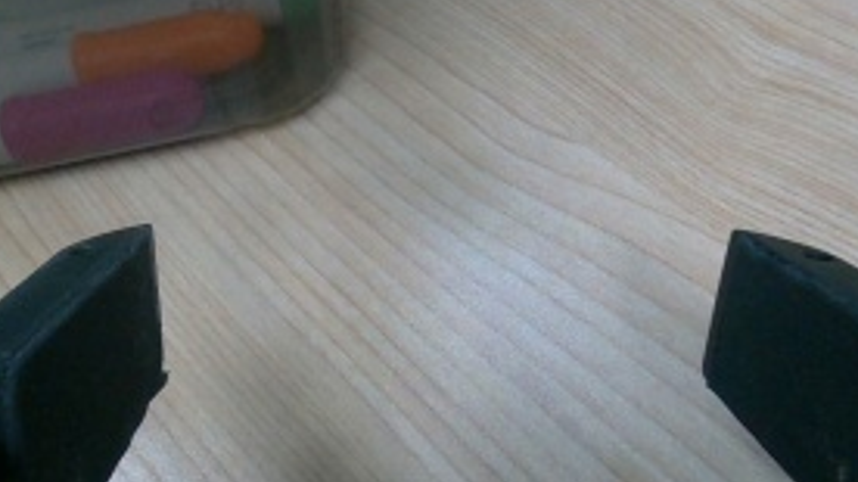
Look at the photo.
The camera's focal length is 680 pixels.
How long is it, the purple cap at pixel (113, 116)?
Best guess, 5.0 centimetres.
What distance is the purple cap at pixel (113, 116) from the camera at?
Roughly 16.4 centimetres from the viewpoint.
Estimate the purple cap at pixel (113, 116)'s real width, not how big it looks in the image.
The purple cap at pixel (113, 116): about 1.6 centimetres.
